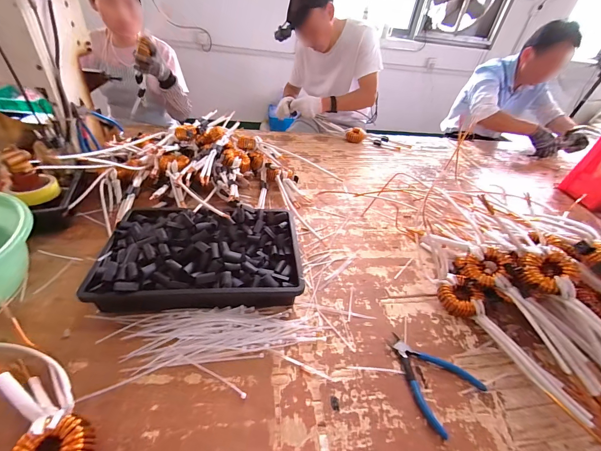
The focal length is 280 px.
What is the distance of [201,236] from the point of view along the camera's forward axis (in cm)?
51.7

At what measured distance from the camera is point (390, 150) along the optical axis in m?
1.152

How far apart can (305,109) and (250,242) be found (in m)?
0.784

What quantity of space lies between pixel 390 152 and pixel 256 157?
597mm

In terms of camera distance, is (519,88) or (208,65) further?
(208,65)

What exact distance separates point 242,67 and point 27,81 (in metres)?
2.077

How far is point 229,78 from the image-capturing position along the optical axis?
2.453 metres

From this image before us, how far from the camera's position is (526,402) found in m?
0.440

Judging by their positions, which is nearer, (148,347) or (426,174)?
(148,347)

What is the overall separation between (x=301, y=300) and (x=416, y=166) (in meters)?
0.783

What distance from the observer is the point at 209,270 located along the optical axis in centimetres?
48.9

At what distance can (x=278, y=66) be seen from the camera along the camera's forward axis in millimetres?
2449

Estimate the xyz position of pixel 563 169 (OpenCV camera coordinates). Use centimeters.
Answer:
(113.1, -24.2, 120.3)

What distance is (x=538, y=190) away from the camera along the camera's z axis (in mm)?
1004

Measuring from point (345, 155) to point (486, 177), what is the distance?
1.758 feet

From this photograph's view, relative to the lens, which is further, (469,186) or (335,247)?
(469,186)

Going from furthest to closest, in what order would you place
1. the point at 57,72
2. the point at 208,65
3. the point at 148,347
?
the point at 208,65 → the point at 57,72 → the point at 148,347

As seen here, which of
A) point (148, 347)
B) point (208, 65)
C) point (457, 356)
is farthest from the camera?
point (208, 65)

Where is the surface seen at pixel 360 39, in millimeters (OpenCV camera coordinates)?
(238, -747, 1099)

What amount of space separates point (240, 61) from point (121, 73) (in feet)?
5.114

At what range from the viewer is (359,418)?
395 millimetres

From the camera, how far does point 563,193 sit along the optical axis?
0.987 m

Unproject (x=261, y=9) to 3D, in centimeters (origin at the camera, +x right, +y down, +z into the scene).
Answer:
(-31.2, -172.3, 216.7)
